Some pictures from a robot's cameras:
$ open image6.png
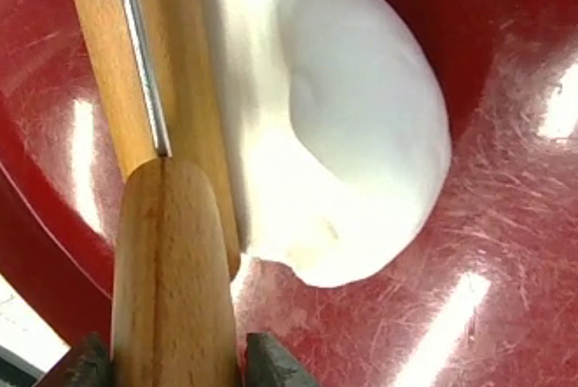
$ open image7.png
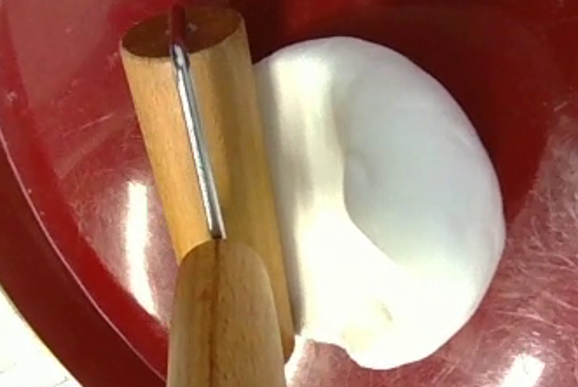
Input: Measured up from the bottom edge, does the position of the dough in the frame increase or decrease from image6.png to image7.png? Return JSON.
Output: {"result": "decrease"}
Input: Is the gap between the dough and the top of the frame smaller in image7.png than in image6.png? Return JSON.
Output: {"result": "no"}
